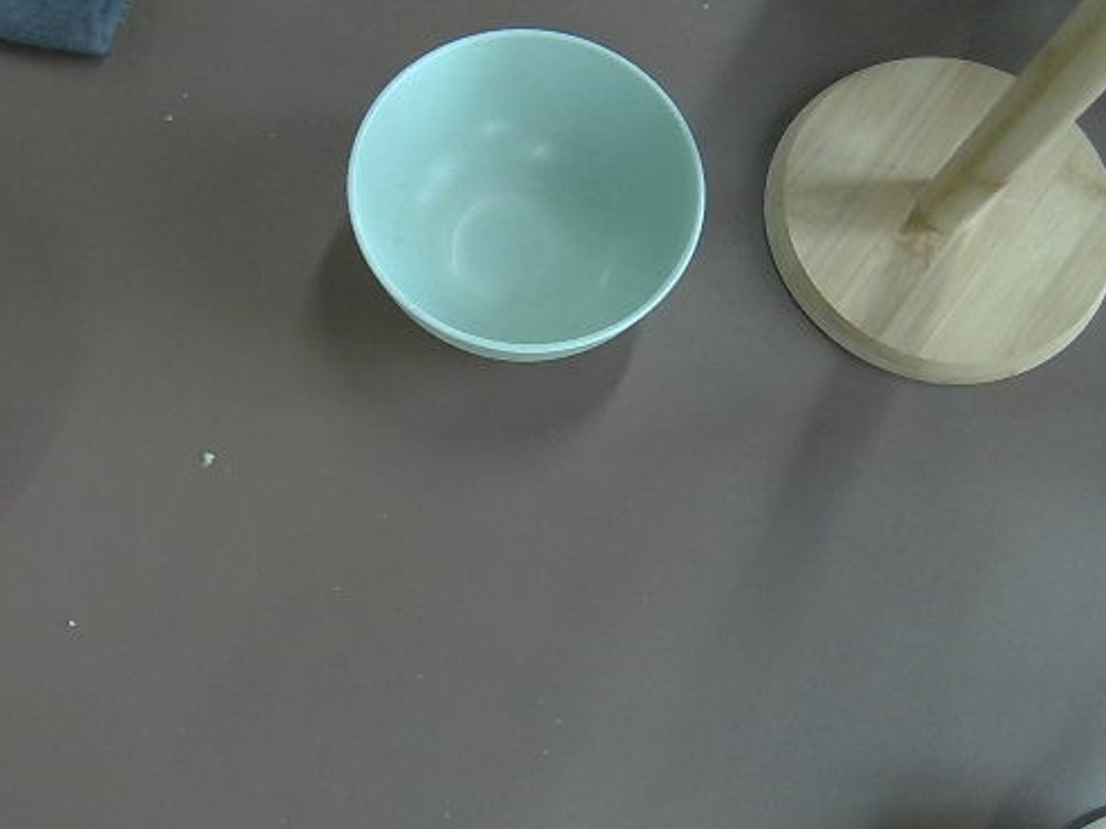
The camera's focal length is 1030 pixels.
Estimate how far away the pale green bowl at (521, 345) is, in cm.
39.9
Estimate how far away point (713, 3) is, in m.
0.476
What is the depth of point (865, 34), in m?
0.474
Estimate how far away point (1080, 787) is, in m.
0.394
